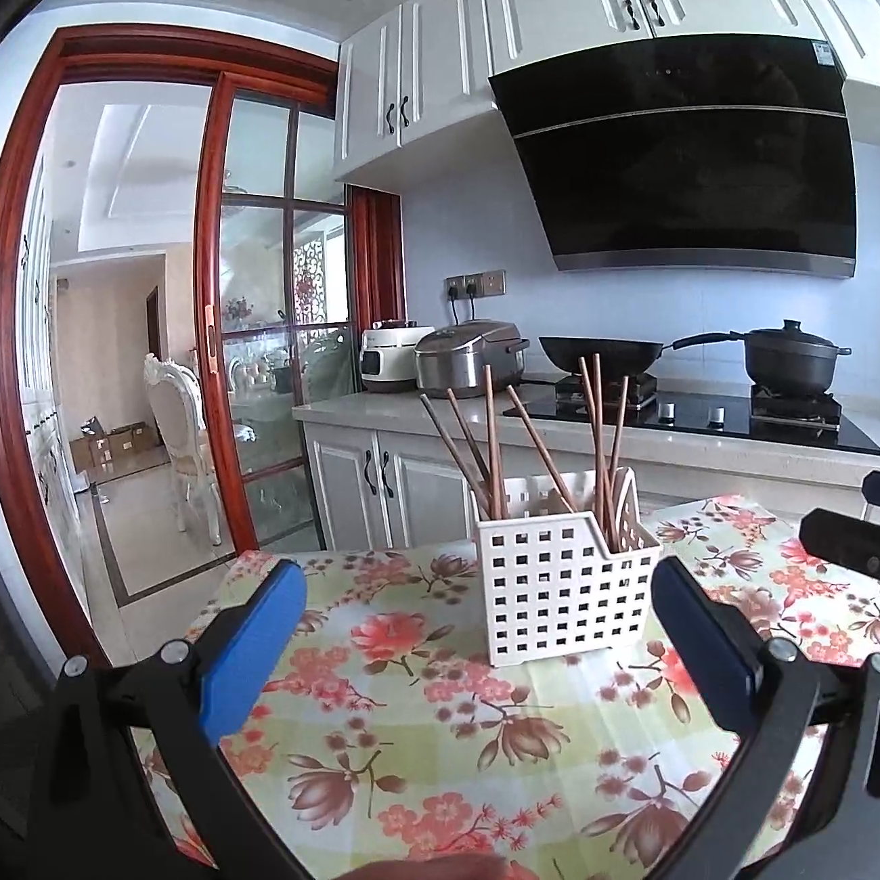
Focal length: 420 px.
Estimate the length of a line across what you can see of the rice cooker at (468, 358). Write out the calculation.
Actual span ≈ 32.7 cm
Edge pixels: (416, 365), (523, 352)
Span in pixels = √((523 − 416)² + (365 − 352)²) = 108 px
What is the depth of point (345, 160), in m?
1.21
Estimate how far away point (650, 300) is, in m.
1.13
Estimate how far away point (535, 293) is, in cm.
134.3
